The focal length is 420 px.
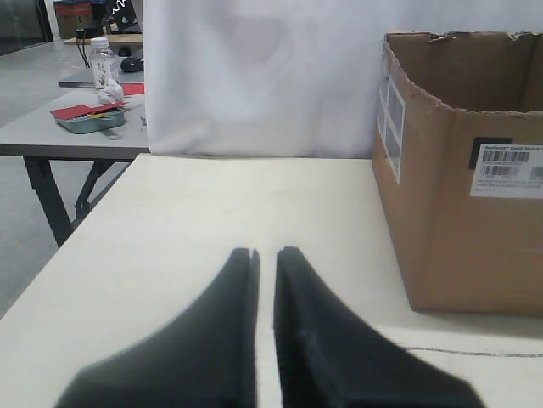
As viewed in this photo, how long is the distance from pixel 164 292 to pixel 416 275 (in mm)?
241

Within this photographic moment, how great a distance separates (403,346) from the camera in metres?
0.354

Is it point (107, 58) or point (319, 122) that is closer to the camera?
point (319, 122)

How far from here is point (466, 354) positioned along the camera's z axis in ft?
1.134

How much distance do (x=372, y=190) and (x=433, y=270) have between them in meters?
0.238

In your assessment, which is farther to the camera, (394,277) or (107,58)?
(107,58)

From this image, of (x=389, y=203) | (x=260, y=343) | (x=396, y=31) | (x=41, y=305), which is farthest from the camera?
(x=396, y=31)

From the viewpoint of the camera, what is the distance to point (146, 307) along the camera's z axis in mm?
400

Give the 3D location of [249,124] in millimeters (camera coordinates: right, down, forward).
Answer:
(-33, -98, 676)

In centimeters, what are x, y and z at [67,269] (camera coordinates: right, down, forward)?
(-21.7, 9.0, 45.2)

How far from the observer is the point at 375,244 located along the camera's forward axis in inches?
18.97

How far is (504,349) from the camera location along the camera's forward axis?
0.349 meters

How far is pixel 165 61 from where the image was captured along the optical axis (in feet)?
2.088

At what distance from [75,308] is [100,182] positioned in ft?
2.225

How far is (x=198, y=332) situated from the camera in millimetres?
71

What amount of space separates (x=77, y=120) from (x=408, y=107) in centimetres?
66.4

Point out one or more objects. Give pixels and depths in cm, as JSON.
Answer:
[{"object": "grey side table", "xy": [51, 137], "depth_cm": 80.4}, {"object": "bottle", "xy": [103, 62], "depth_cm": 103.5}]

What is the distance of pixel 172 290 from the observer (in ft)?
1.377
